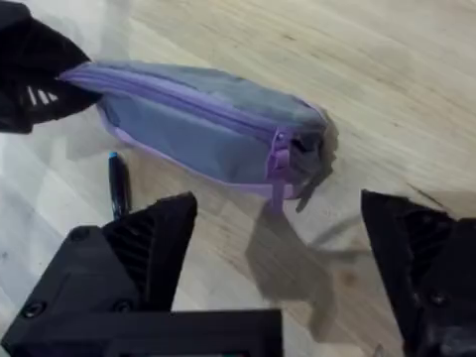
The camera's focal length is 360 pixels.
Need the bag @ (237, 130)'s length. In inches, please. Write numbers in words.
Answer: Seven inches.
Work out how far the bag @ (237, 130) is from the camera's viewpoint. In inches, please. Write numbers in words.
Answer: Nine inches.
